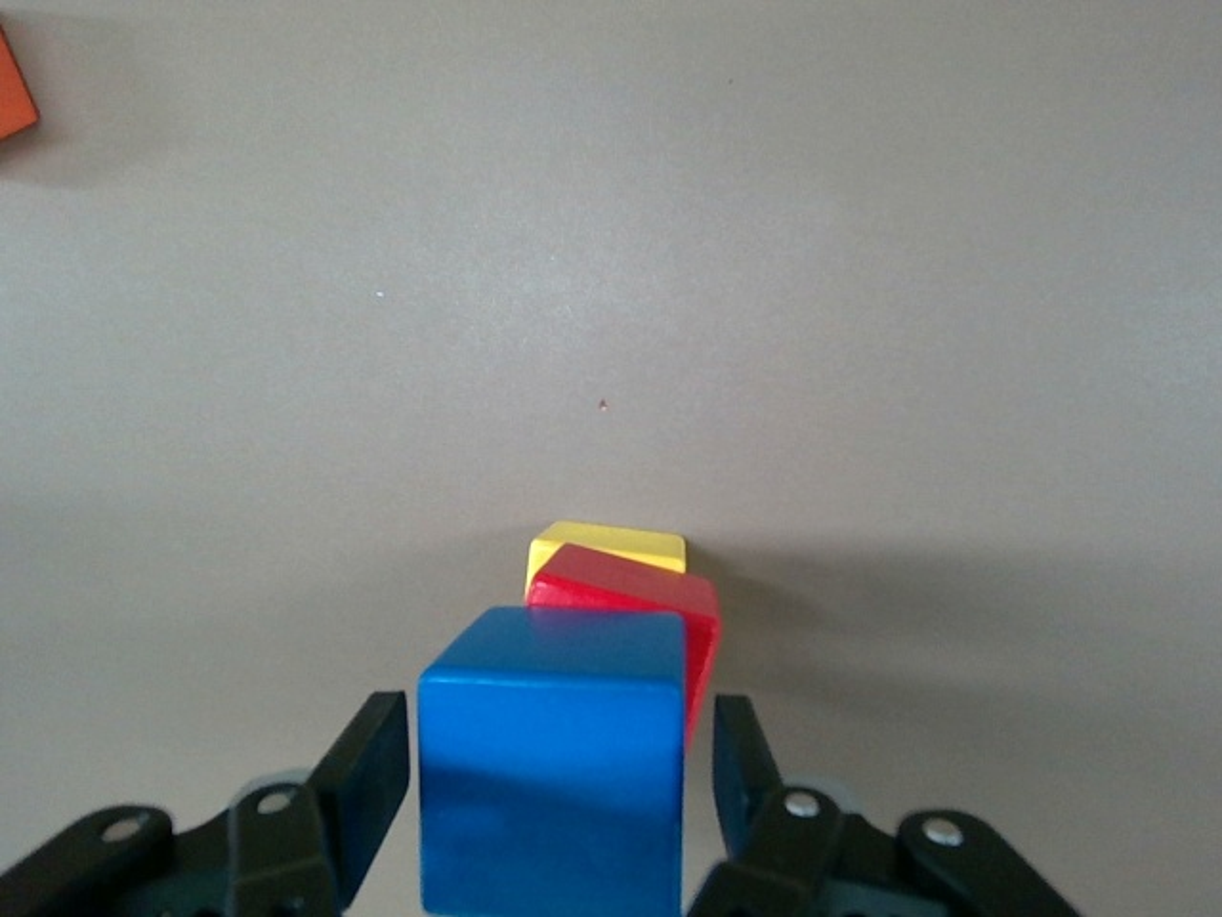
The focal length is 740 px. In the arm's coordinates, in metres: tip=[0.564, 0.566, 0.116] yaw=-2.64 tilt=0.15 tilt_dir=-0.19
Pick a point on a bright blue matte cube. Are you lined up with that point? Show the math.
Bright blue matte cube: pixel (548, 711)
Going straight down, the gripper lands at: (567, 730)
Offset right in the image ≈ 0.003 m
Offset up in the image ≈ 0.016 m
Image right, in the arm's axes = (cos(yaw), sin(yaw)) = (cos(-2.64), sin(-2.64)) = (-0.877, -0.481)
Image up, in the arm's axes = (-sin(yaw), cos(yaw)) = (0.481, -0.877)
Move = offset right × image right + offset up × image up = 0.003 × (-0.877, -0.481) + 0.016 × (0.481, -0.877) = (0.005, -0.015) m
New position = tip + move = (0.564, 0.566) + (0.005, -0.015) = (0.569, 0.551) m
Distance to move = √(0.005² + (-0.015)²) = 0.016 m
Lined up (within 0.02 m)? 0.016 < 0.02, so yes
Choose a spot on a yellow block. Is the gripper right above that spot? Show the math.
Yellow block: pixel (659, 549)
Going straight down, the gripper lands at: (567, 730)
Offset right in the image ≈ 0.016 m
Offset up in the image ≈ 0.028 m
Image right, in the arm's axes = (cos(yaw), sin(yaw)) = (cos(-2.64), sin(-2.64)) = (-0.877, -0.481)
Image up, in the arm's axes = (-sin(yaw), cos(yaw)) = (0.481, -0.877)
Move = offset right × image right + offset up × image up = 0.016 × (-0.877, -0.481) + 0.028 × (0.481, -0.877) = (-0.001, -0.032) m
New position = tip + move = (0.564, 0.566) + (-0.001, -0.032) = (0.563, 0.534) m
Distance to move = √((-0.001)² + (-0.032)²) = 0.032 m
Lined up (within 0.02 m)? 0.032 ≥ 0.02, so no
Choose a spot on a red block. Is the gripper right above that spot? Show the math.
Red block: pixel (587, 581)
Going straight down, the gripper lands at: (567, 730)
Offset right in the image ≈ 0.002 m
Offset up in the image ≈ 0.029 m
Image right, in the arm's axes = (cos(yaw), sin(yaw)) = (cos(-2.64), sin(-2.64)) = (-0.877, -0.481)
Image up, in the arm's axes = (-sin(yaw), cos(yaw)) = (0.481, -0.877)
Move = offset right × image right + offset up × image up = 0.002 × (-0.877, -0.481) + 0.029 × (0.481, -0.877) = (0.012, -0.026) m
New position = tip + move = (0.564, 0.566) + (0.012, -0.026) = (0.576, 0.540) m
Distance to move = √(0.012² + (-0.026)²) = 0.029 m
Lined up (within 0.02 m)? 0.029 ≥ 0.02, so no
